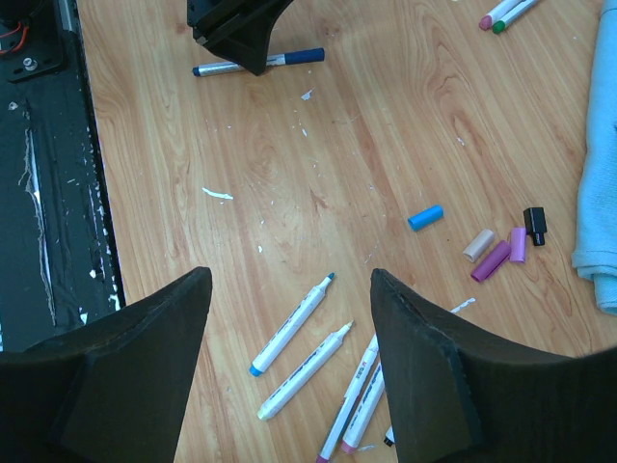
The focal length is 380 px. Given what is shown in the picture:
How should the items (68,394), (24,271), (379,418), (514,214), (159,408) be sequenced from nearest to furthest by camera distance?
(68,394), (159,408), (379,418), (514,214), (24,271)

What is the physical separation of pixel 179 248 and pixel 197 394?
13.3cm

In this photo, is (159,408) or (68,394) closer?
(68,394)

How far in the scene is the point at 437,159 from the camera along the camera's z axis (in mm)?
358

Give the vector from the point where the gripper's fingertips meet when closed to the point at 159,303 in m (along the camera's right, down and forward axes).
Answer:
(-0.034, 0.001, -0.044)

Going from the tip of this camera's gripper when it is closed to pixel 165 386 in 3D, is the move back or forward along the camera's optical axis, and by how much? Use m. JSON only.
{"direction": "back", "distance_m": 0.046}

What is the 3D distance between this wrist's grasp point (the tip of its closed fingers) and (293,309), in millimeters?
195

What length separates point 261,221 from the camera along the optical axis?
0.360 m

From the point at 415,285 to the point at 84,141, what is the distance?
371 mm

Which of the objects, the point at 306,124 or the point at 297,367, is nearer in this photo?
the point at 297,367

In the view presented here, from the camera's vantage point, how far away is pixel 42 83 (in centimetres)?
42.0

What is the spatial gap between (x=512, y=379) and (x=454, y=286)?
300 mm

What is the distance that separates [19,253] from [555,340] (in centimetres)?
50.5

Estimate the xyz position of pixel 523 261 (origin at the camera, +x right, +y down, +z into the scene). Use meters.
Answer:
(0.188, 0.028, 0.320)

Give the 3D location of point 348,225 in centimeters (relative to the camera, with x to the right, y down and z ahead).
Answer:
(4.0, -0.4, 35.1)

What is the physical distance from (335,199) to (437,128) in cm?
12.2

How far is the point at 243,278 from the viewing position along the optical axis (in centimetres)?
34.8

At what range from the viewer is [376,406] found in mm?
312

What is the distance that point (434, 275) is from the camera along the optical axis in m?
0.333

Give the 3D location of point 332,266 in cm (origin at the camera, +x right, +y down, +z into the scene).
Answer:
(2.4, 3.4, 34.3)

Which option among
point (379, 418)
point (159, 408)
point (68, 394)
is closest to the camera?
point (68, 394)

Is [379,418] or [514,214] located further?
[514,214]

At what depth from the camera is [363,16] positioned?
0.405 meters

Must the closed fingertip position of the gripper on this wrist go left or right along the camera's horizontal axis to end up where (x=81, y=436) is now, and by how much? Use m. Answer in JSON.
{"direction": "left", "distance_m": 0.034}

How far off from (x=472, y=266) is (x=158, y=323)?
0.300 meters

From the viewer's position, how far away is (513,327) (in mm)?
317

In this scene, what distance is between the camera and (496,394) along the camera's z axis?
5.3 cm
